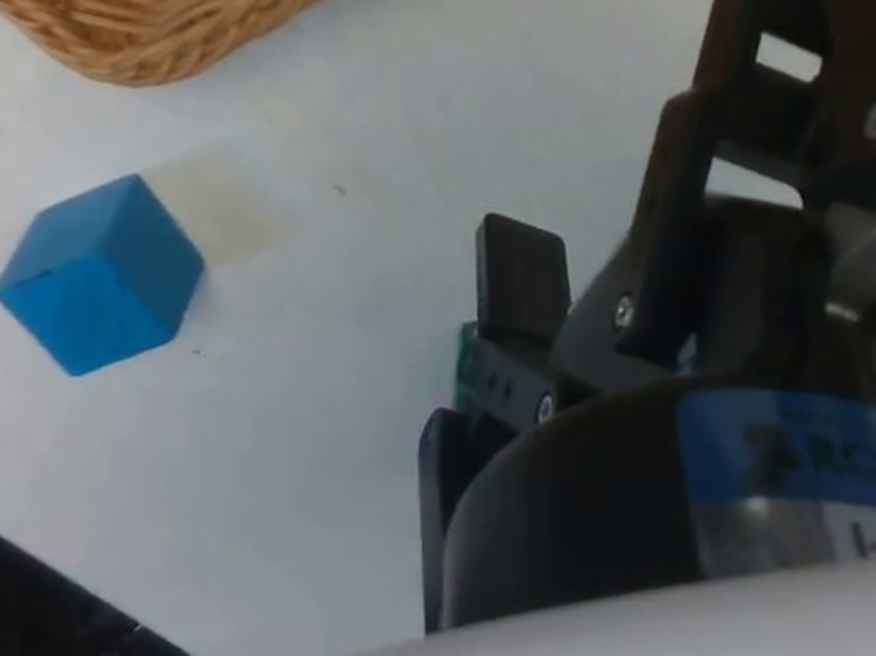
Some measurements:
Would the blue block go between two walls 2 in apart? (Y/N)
N

